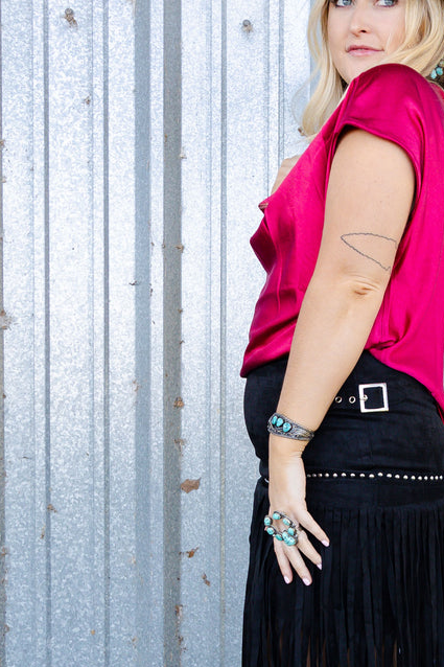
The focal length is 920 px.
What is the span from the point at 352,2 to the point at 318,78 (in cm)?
17

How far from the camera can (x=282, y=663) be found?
1.64 m

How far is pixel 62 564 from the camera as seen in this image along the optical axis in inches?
96.7

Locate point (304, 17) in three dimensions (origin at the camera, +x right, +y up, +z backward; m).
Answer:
(0.22, 0.82, -2.53)

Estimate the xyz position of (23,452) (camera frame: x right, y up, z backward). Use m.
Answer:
(-0.52, -0.32, -2.49)

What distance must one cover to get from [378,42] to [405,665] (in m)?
1.16

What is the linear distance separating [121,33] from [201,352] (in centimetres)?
85

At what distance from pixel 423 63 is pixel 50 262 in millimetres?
1169

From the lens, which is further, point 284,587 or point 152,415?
point 152,415

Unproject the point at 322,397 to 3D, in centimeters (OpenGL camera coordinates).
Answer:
(17, -11, -156)

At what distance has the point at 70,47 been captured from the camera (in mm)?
2545

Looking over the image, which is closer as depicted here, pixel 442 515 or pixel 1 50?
pixel 442 515

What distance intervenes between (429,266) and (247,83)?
41.5 inches

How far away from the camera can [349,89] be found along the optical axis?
1.67 meters

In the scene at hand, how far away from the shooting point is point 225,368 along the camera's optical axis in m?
2.48

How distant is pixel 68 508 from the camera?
2.47 metres

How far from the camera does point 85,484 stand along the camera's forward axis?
2.47 metres

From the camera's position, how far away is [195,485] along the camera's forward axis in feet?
8.05

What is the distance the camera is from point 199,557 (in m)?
2.44

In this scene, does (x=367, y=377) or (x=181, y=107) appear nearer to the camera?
(x=367, y=377)

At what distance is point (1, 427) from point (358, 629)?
1252 millimetres
